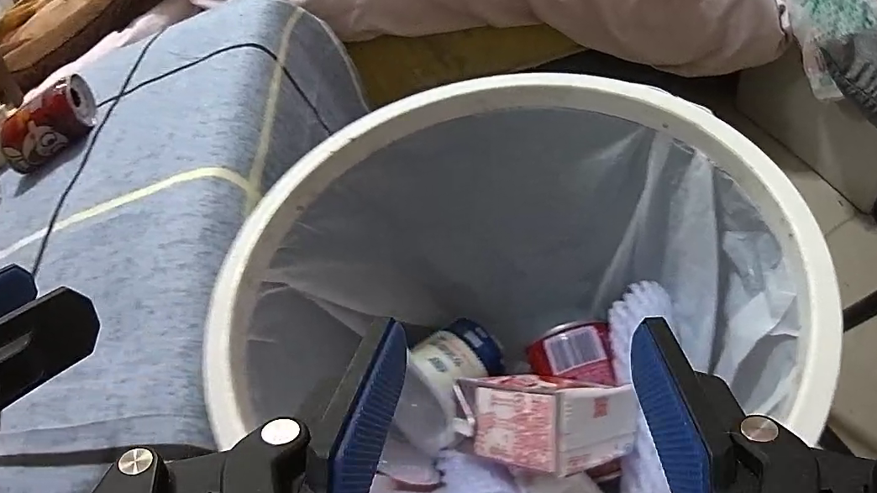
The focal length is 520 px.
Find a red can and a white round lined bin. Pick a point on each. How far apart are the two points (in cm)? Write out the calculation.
Red can: at (571, 351), depth: about 25.9 cm
White round lined bin: at (511, 203), depth: about 28.2 cm
Offset in the image plane: about 8.3 cm
Depth offset = 28.2 - 25.9 = 2.3 cm
Straight-line distance = sqrt(offset in the image plane^2 + depth offset^2) = sqrt(8.3^2 + 2.3^2) = 8.6 cm
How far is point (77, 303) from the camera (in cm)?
9.6
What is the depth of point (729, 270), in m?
0.223
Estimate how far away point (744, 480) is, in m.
0.068
